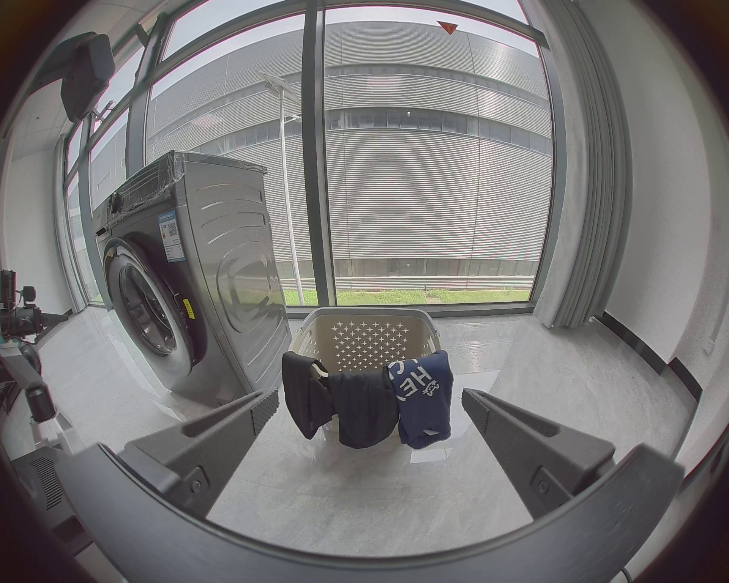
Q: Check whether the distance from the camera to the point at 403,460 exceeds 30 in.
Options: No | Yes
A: No
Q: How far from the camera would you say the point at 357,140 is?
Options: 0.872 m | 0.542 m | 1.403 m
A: 0.872 m
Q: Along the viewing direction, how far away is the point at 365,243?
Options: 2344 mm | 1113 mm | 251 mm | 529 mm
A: 1113 mm
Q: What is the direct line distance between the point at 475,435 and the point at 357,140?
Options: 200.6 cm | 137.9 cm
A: 137.9 cm
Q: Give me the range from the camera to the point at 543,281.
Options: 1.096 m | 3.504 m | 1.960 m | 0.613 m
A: 1.096 m
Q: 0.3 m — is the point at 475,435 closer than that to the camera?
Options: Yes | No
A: No
